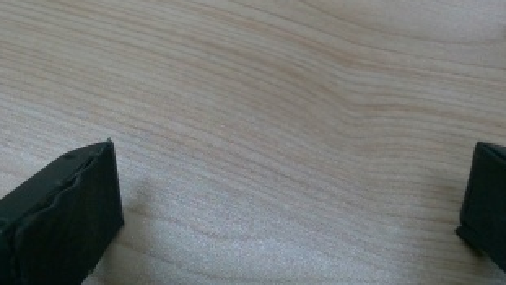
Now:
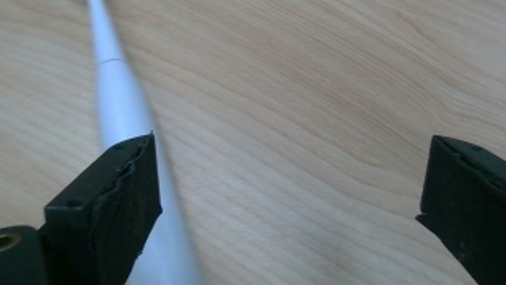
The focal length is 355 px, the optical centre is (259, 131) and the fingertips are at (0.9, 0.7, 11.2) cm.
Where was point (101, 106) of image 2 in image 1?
out of view
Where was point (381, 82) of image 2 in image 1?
[236, 85]
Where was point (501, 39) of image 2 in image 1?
out of view
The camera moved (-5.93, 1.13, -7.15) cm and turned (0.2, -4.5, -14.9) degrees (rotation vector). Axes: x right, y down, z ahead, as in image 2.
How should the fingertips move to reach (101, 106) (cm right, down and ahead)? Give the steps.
Same point in image 1: out of view, so can't triangulate
Estimated depth ≈ 15.4 cm
Right of the camera = (x − centre x) × depth ÷ focal length = (101 − 259) × 15.4 ÷ 355 = -6.9 cm
Down from the camera = (y − centre y) × depth ÷ focal length = (106 − 131) × 15.4 ÷ 355 = -1.1 cm
From the fingertips = (right, down, depth) − fingertips = (-6.9, -1.1, 15.4) − (0.9, 0.7, 11.2) = (-7.8, -1.8, 4.2) cm
Would the fingertips close on that exact spot? no
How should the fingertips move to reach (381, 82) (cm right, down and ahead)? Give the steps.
Same point in image 1: (236, 85)
Lens distortion: small
Without the rotation = (236, 85) rotated by (-0.2, 4.5, 14.9) degrees = (276, 86)
Shift in x = 276 − 381 = -105 px
Pixels from centre = 276 − 259 = 17 px
Depth = (focal length × move right − pixels from centre × move ahead) ÷ shift = (355 × (-5.93) − 17 × (-7.15)) ÷ (-105) = (-2105.15 − (-121.55)) ÷ (-105) = -1983.6 ÷ (-105) = 18.9 cm
Right of the camera = (x − centre x) × depth ÷ focal length = (381 − 259) × 18.9 ÷ 355 = 6.5 cm
Down from the camera = (y − centre y) × depth ÷ focal length = (82 − 131) × 18.9 ÷ 355 = -2.6 cm
From the fingertips = (right, down, depth) − fingertips = (6.5, -2.6, 18.9) − (0.9, 0.7, 11.2) = (5.6, -3.3, 7.7) cm
Would the fingertips close on that exact spot? no
